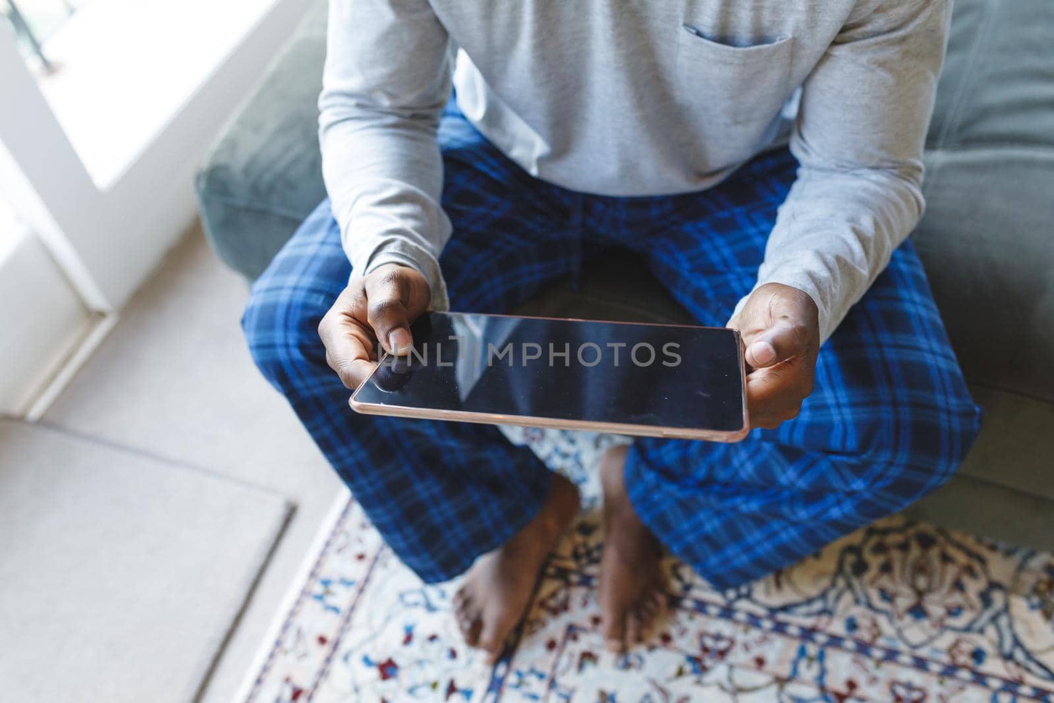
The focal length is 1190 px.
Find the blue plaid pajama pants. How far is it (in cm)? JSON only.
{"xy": [669, 481], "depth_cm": 99.7}
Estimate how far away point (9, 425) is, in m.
1.201
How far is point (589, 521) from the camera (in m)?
1.100
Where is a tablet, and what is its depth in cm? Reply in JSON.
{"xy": [566, 375], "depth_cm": 76.1}
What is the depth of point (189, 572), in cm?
107.8
